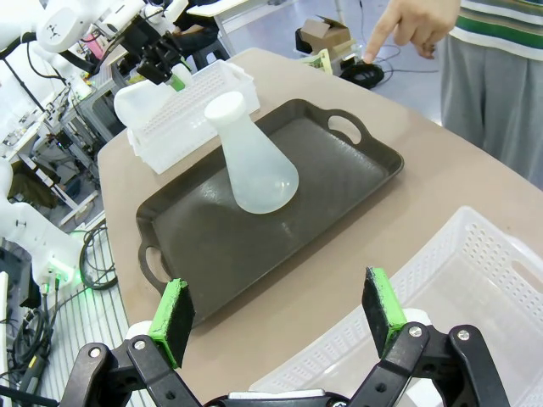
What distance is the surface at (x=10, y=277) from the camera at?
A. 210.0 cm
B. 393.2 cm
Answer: A
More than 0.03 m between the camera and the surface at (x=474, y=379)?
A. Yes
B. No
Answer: A
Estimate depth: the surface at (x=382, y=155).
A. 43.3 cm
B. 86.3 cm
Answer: A
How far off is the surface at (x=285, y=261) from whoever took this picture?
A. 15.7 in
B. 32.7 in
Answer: A
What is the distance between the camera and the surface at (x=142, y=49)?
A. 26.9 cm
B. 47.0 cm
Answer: B
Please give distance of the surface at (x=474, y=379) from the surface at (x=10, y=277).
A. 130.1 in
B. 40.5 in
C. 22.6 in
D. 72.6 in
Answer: A
